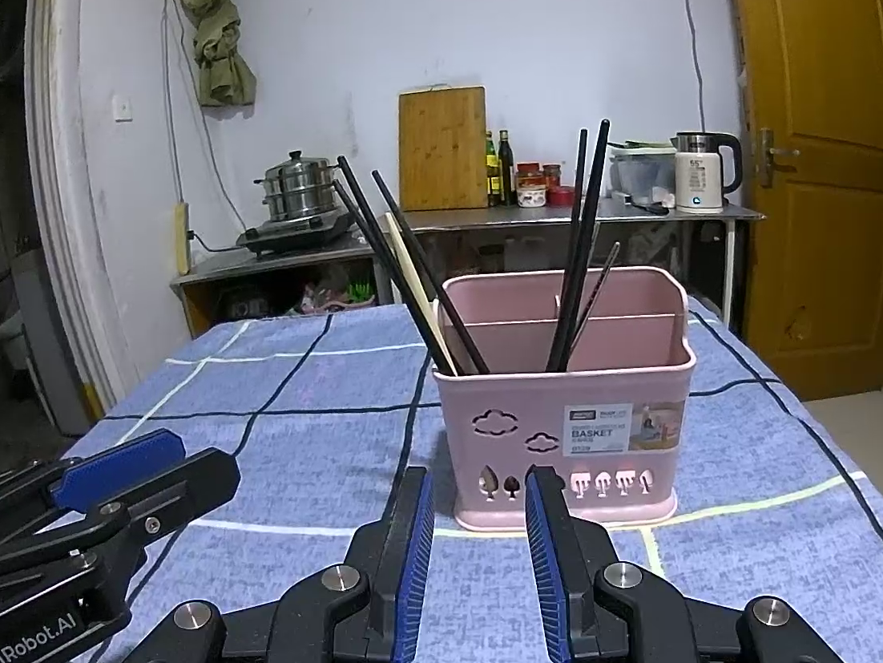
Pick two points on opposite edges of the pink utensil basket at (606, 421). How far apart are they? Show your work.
Real size ~ 13.7 cm
Opposite edges: (440, 404), (688, 393)
Apparent size = sqrt((688 - 440)**2 + (404 - 393)**2) = 248 px
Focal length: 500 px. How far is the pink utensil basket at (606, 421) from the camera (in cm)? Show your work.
Distance = focal length * real size / apparent size = 500 * 13.7 / 248 = 27.6 cm
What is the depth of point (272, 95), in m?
1.562
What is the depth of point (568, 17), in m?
1.408
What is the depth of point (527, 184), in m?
1.586
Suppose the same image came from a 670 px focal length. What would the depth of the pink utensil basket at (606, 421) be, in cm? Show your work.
Distance = focal length * real size / apparent size = 670 * 13.7 / 248 = 37.0 cm
